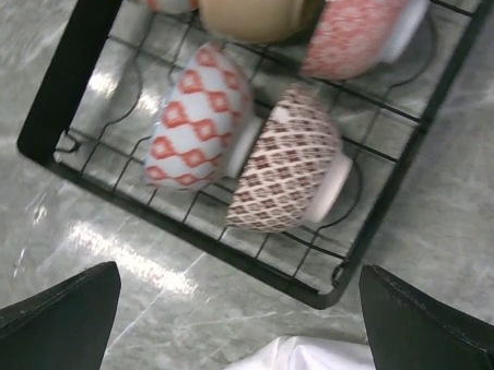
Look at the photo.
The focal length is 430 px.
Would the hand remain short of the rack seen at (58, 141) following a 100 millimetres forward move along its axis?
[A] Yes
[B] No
A
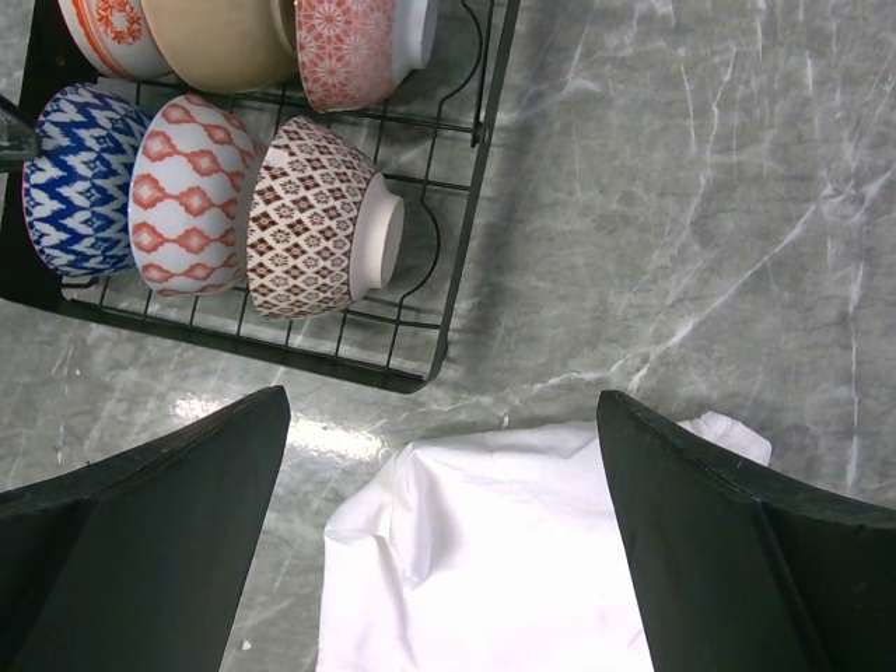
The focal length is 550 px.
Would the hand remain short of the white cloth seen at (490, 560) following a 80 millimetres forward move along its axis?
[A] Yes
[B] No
B
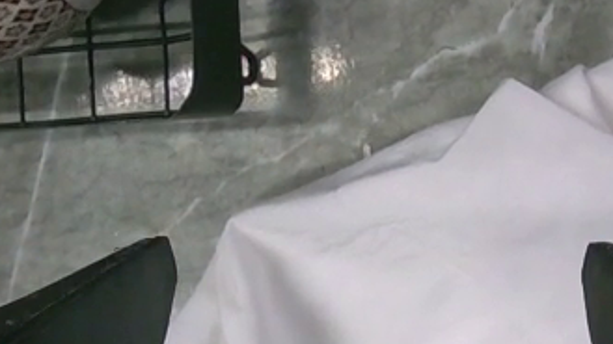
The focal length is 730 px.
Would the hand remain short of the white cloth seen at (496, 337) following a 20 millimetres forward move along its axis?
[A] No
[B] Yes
B
